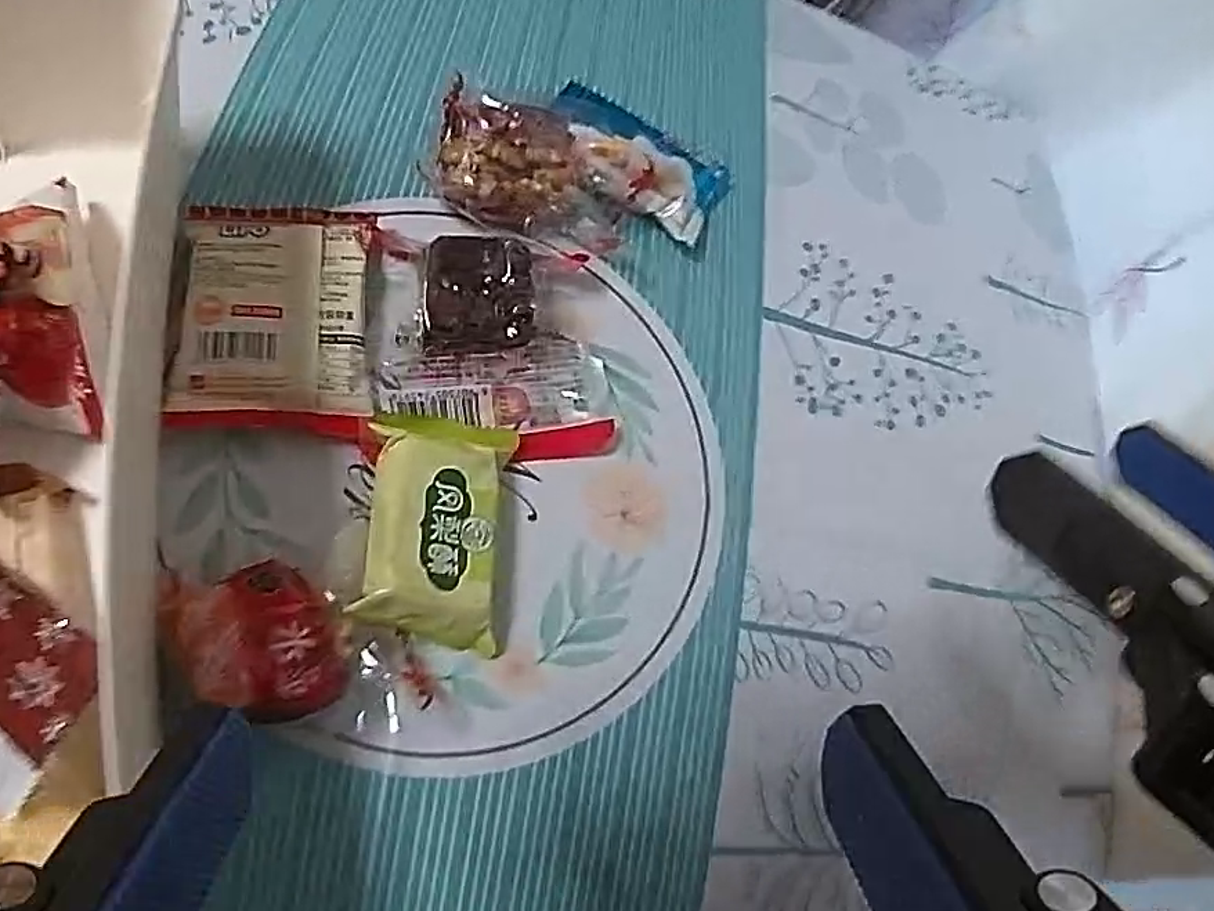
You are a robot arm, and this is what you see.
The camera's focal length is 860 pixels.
In image terms, the vertical direction the red-edged packet at (264, 324) must move to reach the nut bar at (515, 163) is up.
direction to move the nut bar at (515, 163) to reach the red-edged packet at (264, 324), left or right: left
The blue-white candy at (646, 177) is offset from the red wrapped candy at (256, 635), in the camera's directions, by 0.12 m right, 0.16 m up and 0.09 m forward.
Carrying the red-edged packet at (264, 324) to the dark brownie at (477, 290) means a horizontal move to the right in the frame.
To reach the blue-white candy at (646, 177), the green packet at (436, 541) would have to move horizontally in the image, toward the right.
Looking at the image, the nut bar at (515, 163) is positioned relative to the green packet at (436, 541) in this vertical direction: up.
